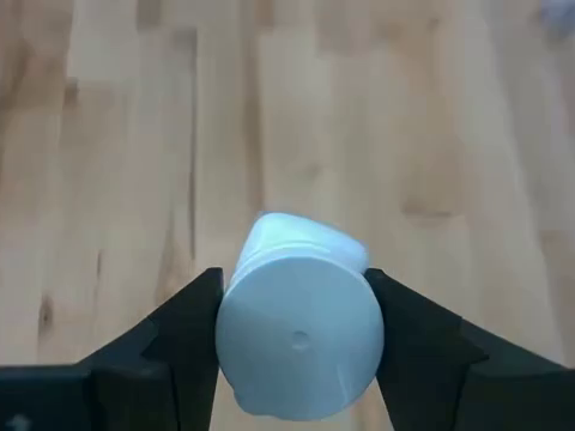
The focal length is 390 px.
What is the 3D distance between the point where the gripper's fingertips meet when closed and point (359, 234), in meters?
0.153

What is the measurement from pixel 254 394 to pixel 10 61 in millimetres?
294

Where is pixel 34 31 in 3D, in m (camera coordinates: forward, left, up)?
(0.265, 0.183, 0.133)

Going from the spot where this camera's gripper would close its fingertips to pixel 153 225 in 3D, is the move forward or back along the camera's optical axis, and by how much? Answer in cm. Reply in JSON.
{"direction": "forward", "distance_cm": 12.9}

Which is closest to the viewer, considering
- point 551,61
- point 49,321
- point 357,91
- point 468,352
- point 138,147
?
point 468,352

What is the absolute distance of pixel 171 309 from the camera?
0.252 feet

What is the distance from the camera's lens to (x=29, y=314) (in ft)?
0.704

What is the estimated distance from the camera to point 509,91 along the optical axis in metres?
0.304

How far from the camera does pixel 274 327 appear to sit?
84mm

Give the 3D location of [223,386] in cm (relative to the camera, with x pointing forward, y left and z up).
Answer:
(21.9, 3.7, -9.8)

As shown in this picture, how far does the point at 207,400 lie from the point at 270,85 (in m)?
0.236

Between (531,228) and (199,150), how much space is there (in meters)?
0.230

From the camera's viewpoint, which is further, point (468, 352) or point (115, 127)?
point (115, 127)

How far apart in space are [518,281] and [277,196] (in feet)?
0.544

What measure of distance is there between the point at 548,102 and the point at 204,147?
258mm

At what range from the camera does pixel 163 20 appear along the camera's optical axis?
282 mm

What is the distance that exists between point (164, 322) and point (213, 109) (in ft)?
0.720

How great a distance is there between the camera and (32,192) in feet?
0.768

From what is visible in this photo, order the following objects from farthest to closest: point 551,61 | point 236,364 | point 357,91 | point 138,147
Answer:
point 551,61 → point 357,91 → point 138,147 → point 236,364

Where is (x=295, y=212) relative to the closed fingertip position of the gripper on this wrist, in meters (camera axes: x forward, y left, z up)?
(0.145, -0.003, 0.022)

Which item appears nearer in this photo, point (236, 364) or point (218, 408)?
point (236, 364)

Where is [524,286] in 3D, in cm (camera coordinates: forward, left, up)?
(26.1, -15.2, -4.6)

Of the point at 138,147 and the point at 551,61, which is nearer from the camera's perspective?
the point at 138,147

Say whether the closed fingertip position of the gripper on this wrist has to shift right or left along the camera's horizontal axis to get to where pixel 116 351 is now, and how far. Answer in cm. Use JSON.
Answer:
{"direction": "left", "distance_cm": 2.9}

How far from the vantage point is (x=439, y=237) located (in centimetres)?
26.3

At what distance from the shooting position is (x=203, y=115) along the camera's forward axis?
26.5 cm

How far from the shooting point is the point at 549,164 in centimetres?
29.0
